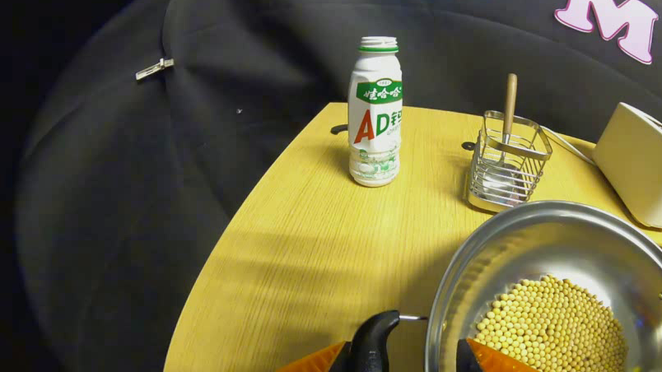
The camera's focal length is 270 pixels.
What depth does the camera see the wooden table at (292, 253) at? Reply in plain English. I'd estimate 24.7 cm.
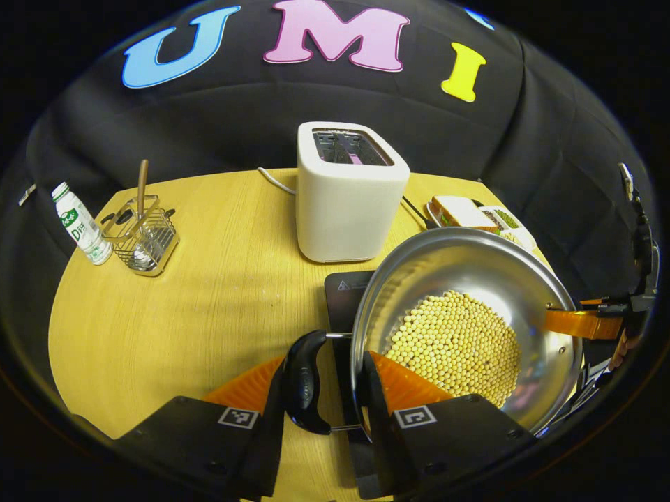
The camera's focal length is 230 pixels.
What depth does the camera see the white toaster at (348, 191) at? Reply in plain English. I'd estimate 21.2 cm.
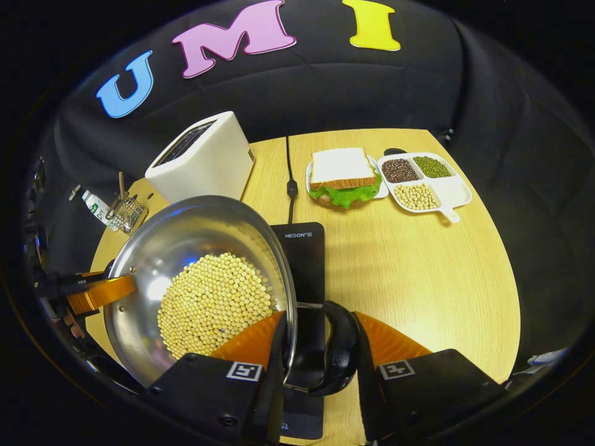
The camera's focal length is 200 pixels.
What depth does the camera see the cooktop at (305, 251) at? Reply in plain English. I'd estimate 22.7 cm.
